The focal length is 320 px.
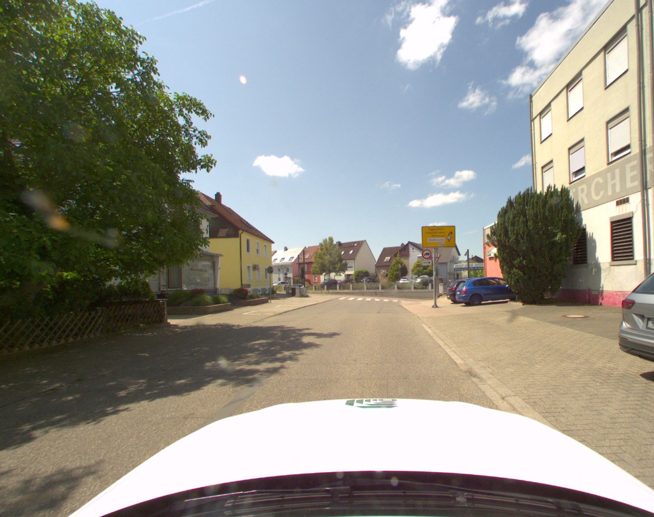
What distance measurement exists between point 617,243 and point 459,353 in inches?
390

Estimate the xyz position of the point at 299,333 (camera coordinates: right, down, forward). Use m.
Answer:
(-0.76, 2.21, 9.40)

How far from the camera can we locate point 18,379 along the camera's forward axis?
6.47 m

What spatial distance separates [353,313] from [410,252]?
174 ft

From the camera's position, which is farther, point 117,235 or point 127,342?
point 127,342

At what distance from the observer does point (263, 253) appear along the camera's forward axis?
138 ft

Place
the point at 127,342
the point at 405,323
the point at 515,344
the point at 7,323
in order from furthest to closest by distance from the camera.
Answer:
the point at 405,323 → the point at 127,342 → the point at 7,323 → the point at 515,344

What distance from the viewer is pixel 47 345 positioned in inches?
358

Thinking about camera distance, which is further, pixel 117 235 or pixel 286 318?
pixel 286 318

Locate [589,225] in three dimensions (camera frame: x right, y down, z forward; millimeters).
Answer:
(11163, -1396, 12186)

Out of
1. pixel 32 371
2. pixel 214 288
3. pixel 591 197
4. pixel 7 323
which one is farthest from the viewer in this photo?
pixel 214 288

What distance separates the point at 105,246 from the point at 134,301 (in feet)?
16.5

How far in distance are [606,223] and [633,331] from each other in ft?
34.5

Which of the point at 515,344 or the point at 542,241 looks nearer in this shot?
the point at 515,344

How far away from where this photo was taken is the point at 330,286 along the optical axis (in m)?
53.0

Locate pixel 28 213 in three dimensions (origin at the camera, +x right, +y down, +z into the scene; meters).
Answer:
(-7.08, -1.02, 8.69)

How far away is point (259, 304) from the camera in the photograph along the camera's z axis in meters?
24.3

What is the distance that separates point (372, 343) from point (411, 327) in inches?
113

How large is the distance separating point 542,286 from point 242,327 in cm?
1294

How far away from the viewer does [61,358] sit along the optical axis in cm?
792

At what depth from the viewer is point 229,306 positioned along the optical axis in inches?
785

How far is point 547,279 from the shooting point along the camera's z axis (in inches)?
511

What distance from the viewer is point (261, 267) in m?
41.0
